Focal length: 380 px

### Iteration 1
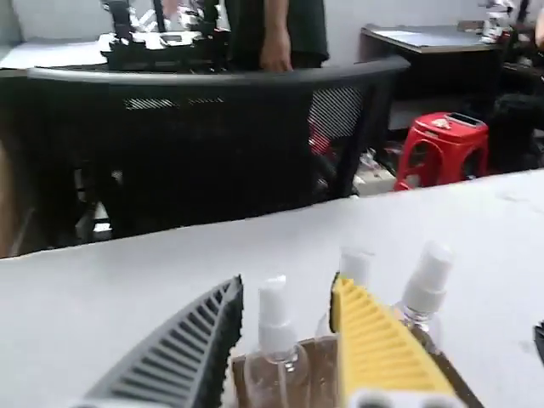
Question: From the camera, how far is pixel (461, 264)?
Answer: 42.0 centimeters

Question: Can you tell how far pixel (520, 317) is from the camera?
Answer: 35.8 centimeters


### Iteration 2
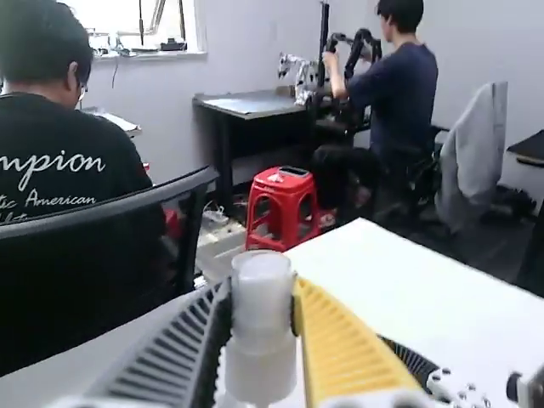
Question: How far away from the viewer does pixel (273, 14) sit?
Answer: 246.3 centimeters

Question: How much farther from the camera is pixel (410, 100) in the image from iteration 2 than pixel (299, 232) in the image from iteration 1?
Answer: 117.9 centimeters


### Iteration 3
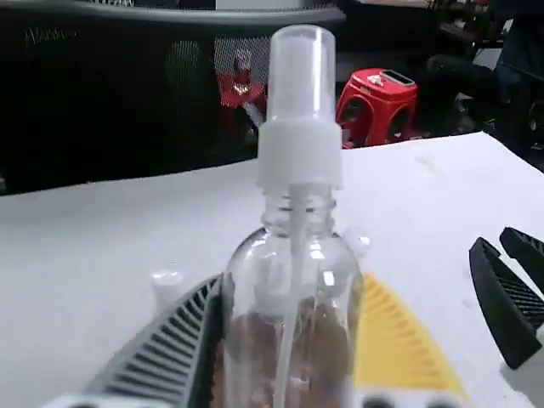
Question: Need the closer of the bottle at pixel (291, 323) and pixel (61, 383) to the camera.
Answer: the bottle at pixel (291, 323)

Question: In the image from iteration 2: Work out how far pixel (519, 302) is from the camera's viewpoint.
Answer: 59.5 centimeters

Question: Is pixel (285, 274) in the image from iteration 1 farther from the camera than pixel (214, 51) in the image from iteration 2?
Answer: no


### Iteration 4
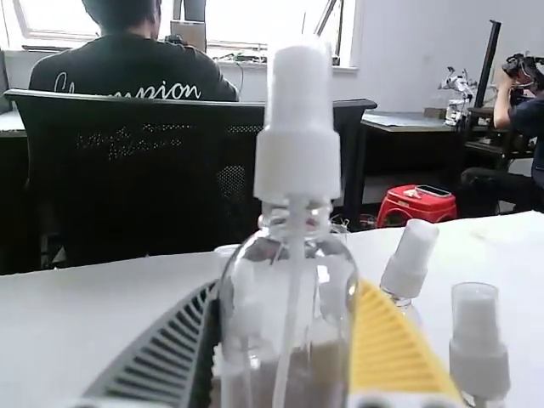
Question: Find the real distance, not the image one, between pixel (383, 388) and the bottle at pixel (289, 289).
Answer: 3.2 centimeters

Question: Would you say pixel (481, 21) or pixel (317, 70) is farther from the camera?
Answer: pixel (481, 21)


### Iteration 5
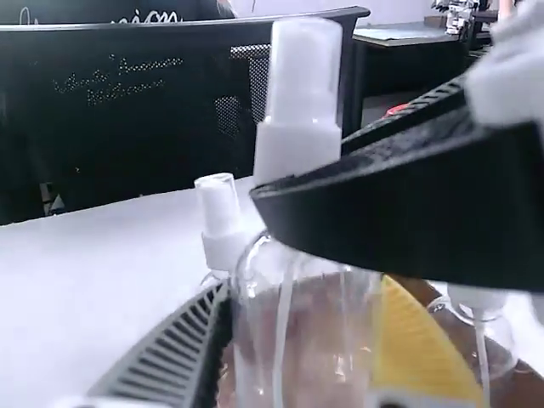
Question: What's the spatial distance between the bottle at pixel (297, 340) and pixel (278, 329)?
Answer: 0.6 centimeters

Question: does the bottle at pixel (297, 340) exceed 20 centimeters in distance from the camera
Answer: no

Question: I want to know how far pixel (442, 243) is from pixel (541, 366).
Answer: 25.0 centimeters

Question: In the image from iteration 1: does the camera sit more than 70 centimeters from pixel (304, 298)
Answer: no

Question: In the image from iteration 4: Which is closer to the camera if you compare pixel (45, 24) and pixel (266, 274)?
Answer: pixel (266, 274)

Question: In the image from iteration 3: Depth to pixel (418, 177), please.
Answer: 51.2 centimeters

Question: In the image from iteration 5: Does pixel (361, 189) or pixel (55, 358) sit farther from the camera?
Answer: pixel (55, 358)

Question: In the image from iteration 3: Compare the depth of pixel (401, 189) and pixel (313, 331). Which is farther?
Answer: pixel (401, 189)

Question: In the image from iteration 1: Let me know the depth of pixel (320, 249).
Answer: 45.6 centimeters

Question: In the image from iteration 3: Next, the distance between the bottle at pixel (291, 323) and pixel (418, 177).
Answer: 45.5 centimeters

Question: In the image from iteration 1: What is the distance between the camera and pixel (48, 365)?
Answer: 34.5 centimeters

